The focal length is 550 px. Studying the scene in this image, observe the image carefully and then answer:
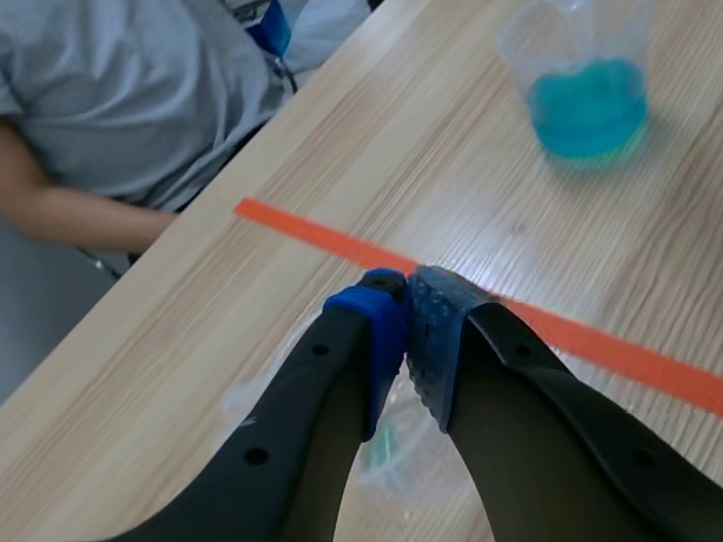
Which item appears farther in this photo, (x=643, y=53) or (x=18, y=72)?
(x=18, y=72)

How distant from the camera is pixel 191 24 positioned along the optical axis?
78.3 centimetres

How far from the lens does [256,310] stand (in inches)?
16.49

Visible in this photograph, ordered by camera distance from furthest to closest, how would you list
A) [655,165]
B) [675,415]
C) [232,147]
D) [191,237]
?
1. [232,147]
2. [191,237]
3. [655,165]
4. [675,415]

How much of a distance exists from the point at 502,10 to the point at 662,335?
387 millimetres

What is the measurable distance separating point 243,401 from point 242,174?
0.255 meters

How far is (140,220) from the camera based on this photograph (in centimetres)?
72.7

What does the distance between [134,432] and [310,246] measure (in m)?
0.189

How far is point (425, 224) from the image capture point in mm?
402

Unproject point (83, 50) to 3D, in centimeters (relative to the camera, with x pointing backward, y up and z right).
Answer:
(-70.0, 28.7, -36.1)

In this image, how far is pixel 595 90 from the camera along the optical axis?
0.332 metres

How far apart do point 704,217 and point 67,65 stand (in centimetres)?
74.0

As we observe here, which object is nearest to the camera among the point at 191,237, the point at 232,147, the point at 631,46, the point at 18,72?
the point at 631,46

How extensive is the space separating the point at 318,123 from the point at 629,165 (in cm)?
29.7

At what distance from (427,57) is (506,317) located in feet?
1.615

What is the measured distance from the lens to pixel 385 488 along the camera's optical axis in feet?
0.969

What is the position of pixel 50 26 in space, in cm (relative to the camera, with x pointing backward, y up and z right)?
(-67.7, 30.8, -39.2)

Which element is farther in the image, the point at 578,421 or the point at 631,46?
the point at 631,46

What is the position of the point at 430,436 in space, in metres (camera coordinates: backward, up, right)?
(-0.301, -0.092, 0.038)

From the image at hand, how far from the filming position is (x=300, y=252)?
1.438ft

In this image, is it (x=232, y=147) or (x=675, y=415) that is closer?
(x=675, y=415)

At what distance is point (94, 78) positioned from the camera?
0.717 meters

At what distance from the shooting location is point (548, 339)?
1.017 feet
